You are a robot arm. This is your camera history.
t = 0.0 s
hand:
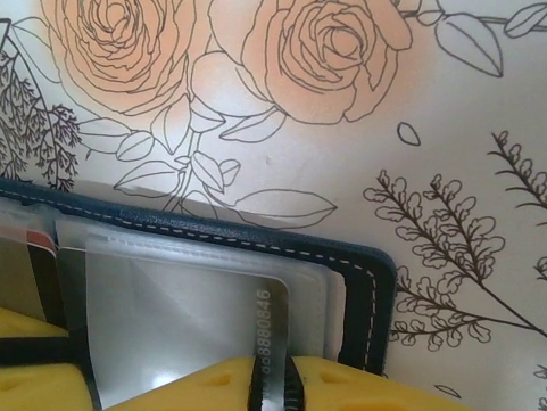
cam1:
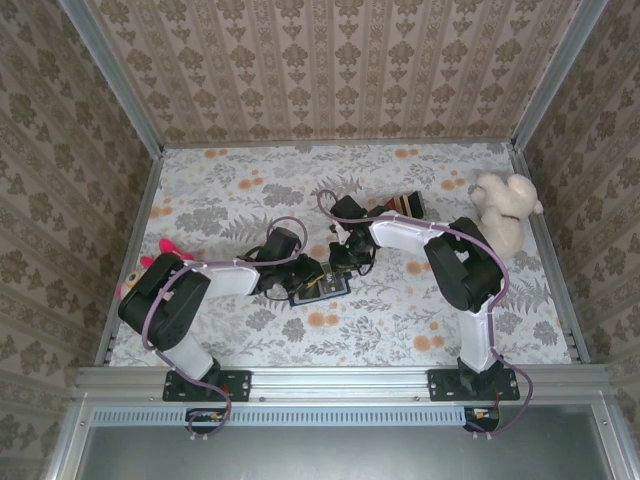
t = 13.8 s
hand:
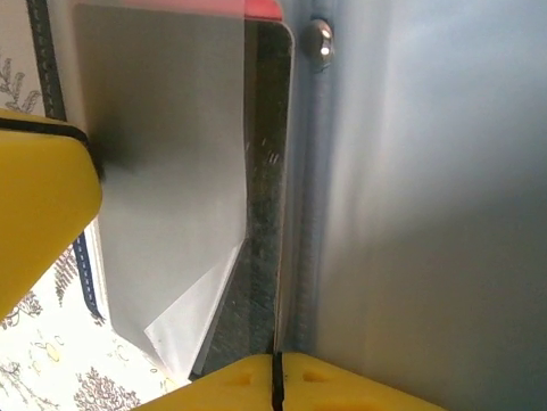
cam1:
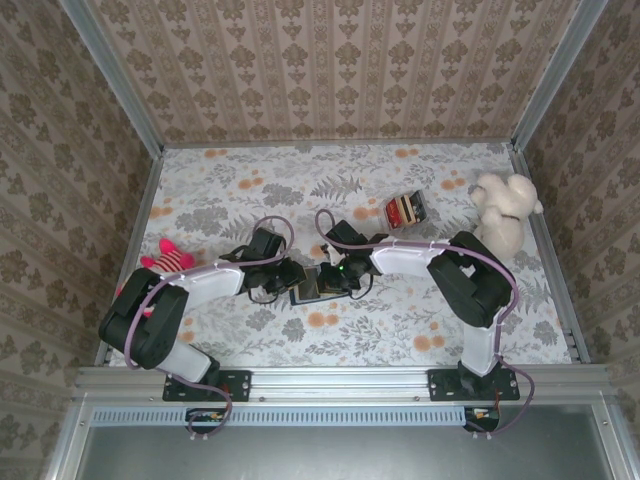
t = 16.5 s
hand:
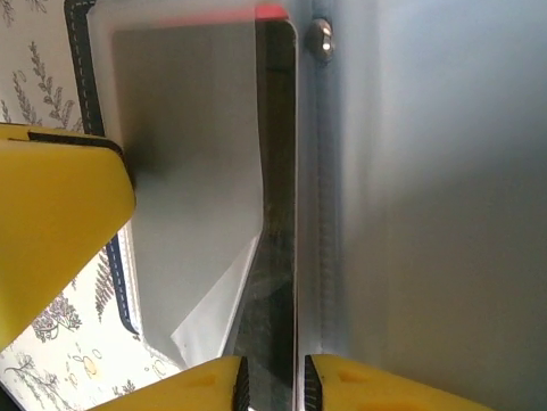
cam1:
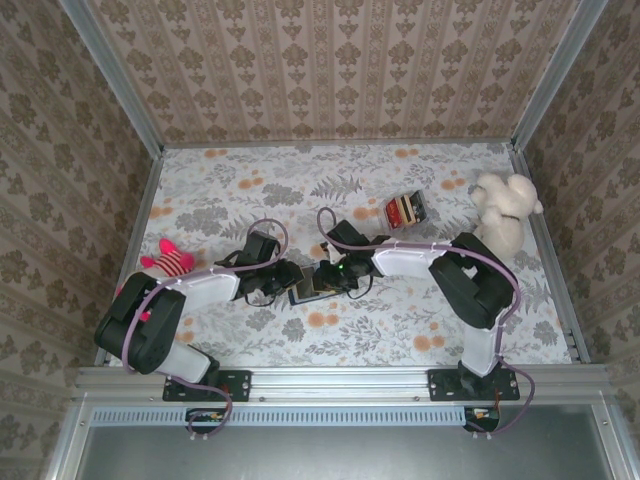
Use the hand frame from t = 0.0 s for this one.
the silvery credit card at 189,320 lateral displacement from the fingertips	left by 1.9 centimetres
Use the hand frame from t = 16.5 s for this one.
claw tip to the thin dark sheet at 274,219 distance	3.3 centimetres
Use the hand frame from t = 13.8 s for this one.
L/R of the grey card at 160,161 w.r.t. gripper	left
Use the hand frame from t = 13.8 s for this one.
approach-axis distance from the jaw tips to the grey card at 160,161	2.6 centimetres
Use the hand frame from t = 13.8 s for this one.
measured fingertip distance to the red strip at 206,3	7.4 centimetres
